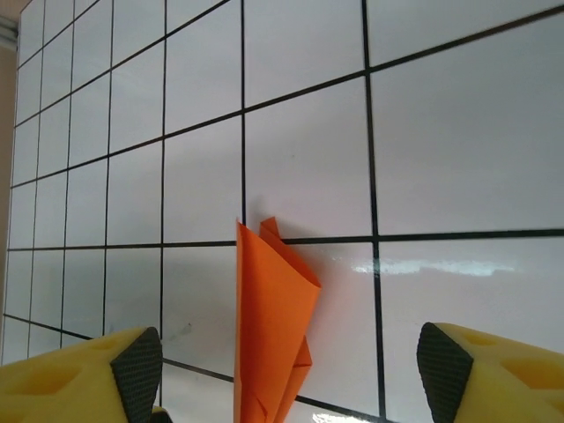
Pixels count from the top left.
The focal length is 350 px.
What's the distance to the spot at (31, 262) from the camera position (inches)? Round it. 19 in.
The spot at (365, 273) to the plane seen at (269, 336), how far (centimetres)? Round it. 7 cm.
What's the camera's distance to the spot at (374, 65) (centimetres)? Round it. 21 cm.
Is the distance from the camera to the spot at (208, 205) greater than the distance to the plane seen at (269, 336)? Yep.
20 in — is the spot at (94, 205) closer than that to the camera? Yep.
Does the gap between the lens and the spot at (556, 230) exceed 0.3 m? Nope.
